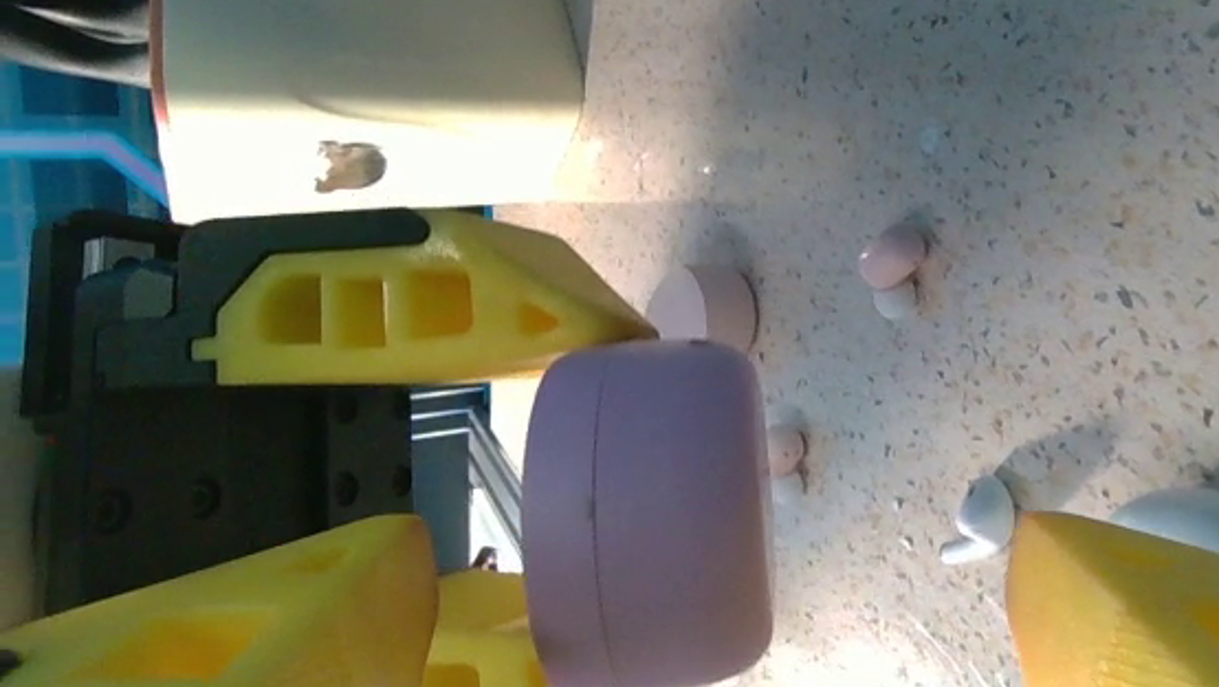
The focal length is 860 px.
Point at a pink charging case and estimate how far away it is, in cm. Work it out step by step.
Position in the image: (648, 503)
Opposite edges: (522, 519), (771, 519)
Apparent size = 771 - 522 = 249 px
Actual size: about 3.0 cm
Depth = focal length * actual size / apparent size = 860 * 3.0 / 249 = 10.4 cm
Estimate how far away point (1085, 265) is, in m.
0.20
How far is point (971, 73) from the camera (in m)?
0.23
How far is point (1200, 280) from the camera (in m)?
0.17
